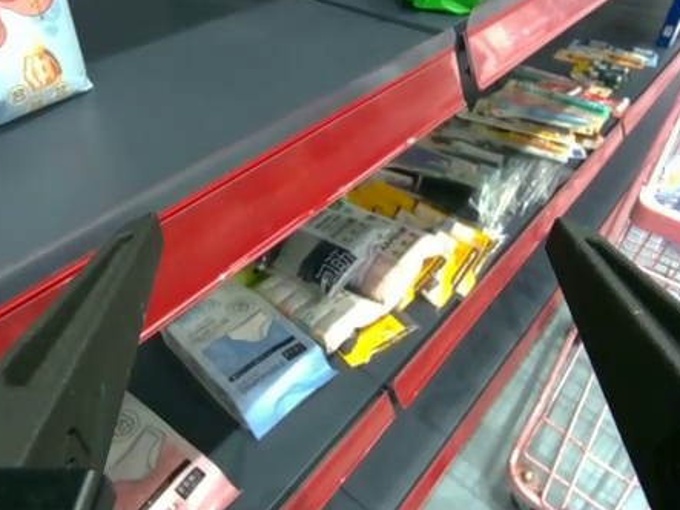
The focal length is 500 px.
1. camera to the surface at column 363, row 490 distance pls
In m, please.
I'd say 0.861 m.
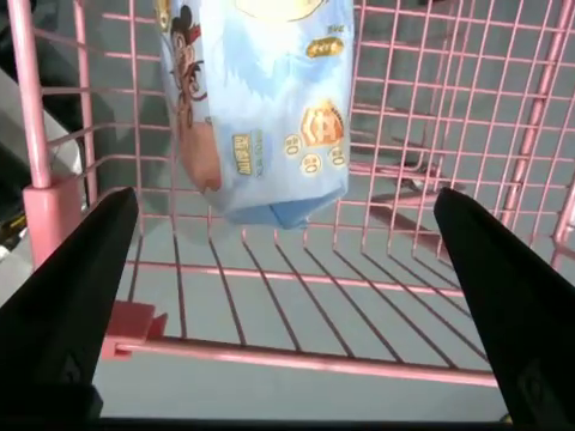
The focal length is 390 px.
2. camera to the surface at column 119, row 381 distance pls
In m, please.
I'd say 0.855 m.
